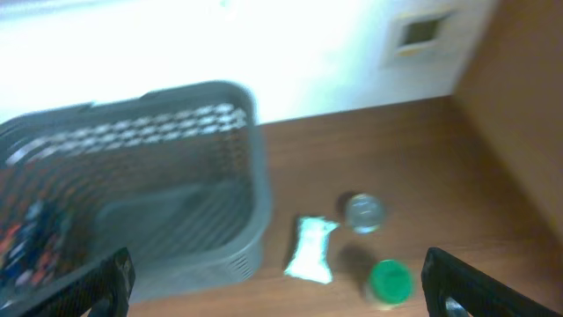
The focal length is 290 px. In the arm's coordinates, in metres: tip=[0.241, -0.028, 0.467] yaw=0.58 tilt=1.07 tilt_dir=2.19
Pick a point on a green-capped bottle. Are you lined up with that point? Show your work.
Green-capped bottle: at (390, 282)
Going straight down, the gripper lands: below the picture
Error right in the picture ~ 0.148 m
Error up in the picture ~ 0.084 m
Picture right, in the arm's axes = (cos(yaw), sin(yaw)) = (cos(0.58), sin(0.58)) = (0.836, 0.548)
Picture up, in the arm's axes = (-sin(yaw), cos(yaw)) = (-0.548, 0.836)
Move = error right * picture right + error up * picture up = 0.148 * (0.836, 0.548) + 0.084 * (-0.548, 0.836) = (0.078, 0.151) m
New position = tip + move = (0.241, -0.028) + (0.078, 0.151) = (0.319, 0.123) m
Distance to move = sqrt(0.078**2 + 0.151**2) = 0.170 m
Lined up (within 0.02 m)? 0.170 >= 0.02, so no
